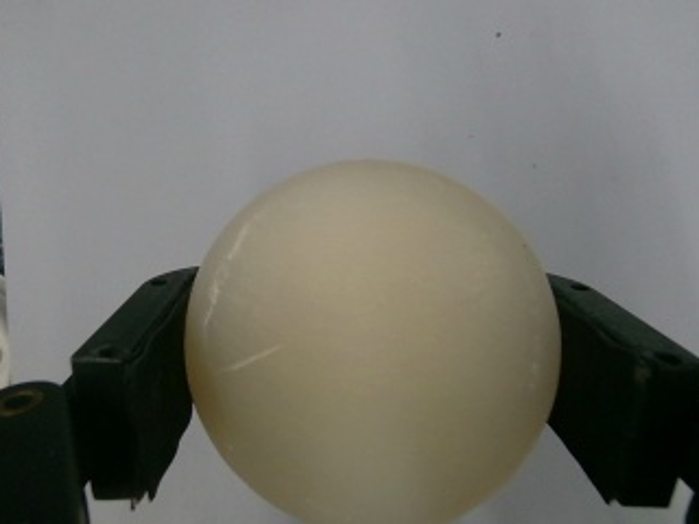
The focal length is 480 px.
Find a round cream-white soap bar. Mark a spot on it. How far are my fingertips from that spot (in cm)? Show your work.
Where the fingertips would meet: pixel (350, 298), depth ≈ 11.2 cm
Round cream-white soap bar: pixel (374, 322), depth ≈ 6.3 cm
Ahead = object depth - fingertip depth = 6.3 - 11.2 = -4.9 cm
Right of the fingertips ≈ -0.1 cm
Down from the fingertips ≈ 0.0 cm
Straight-line distance = √(ahead² + right² + down²) = √((-4.9)² + (-0.1)² + 0.0²) = 4.9 cm
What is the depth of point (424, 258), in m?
0.07
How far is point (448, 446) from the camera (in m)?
0.06
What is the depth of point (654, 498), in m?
0.06
